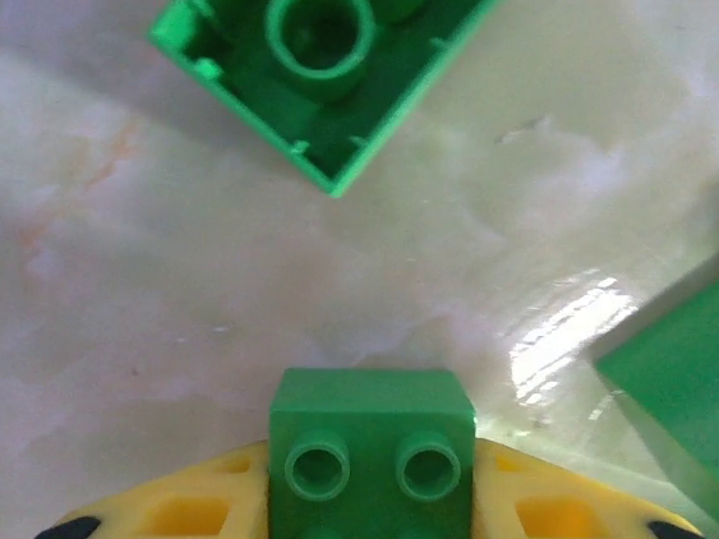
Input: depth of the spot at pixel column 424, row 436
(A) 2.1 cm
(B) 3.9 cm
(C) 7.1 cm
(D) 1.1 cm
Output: (C)
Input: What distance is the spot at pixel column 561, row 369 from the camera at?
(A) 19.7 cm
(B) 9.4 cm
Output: (B)
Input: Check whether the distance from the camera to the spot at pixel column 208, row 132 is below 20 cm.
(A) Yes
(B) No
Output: (A)
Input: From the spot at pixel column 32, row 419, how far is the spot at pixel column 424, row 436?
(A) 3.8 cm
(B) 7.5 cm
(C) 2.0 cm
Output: (B)
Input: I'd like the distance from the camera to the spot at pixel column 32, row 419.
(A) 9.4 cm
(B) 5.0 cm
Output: (A)
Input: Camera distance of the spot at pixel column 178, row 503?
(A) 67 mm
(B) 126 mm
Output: (A)
